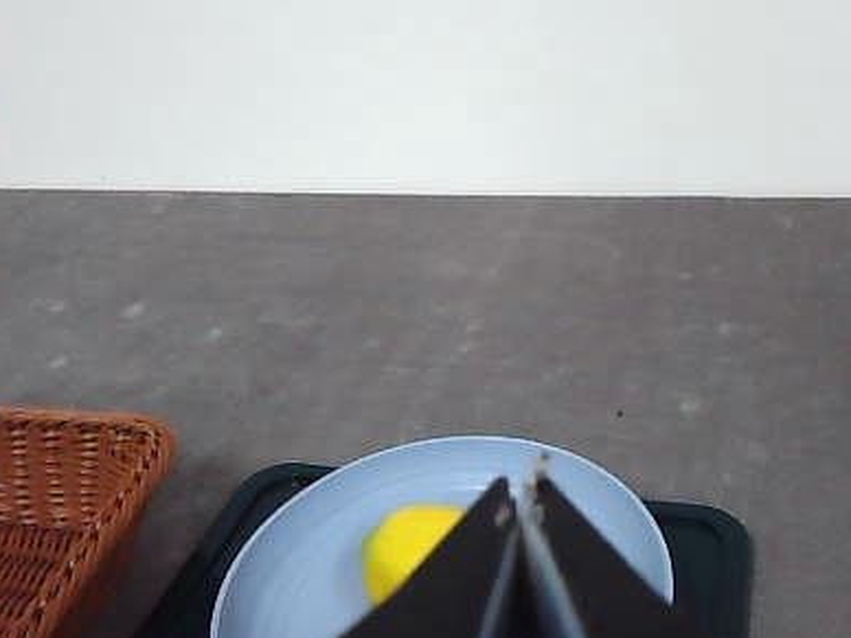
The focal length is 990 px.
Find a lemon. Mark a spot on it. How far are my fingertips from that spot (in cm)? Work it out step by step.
Where the fingertips would meet: at (527, 549), depth ~ 12.3 cm
Lemon: at (406, 536), depth ~ 41.8 cm
Ahead = object depth - fingertip depth = 41.8 - 12.3 = 29.5 cm
Right of the fingertips ~ -4.9 cm
Down from the fingertips ~ 6.5 cm
Total distance = sqrt(ahead**2 + right**2 + down**2) = sqrt(29.5**2 + (-4.9)**2 + 6.5**2) = 30.6 cm
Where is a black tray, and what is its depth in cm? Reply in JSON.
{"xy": [709, 544], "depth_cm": 47.5}
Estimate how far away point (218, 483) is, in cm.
55.2
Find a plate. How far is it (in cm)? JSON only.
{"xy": [290, 599], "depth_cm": 45.5}
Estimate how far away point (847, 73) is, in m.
0.739
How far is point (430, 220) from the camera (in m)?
0.814
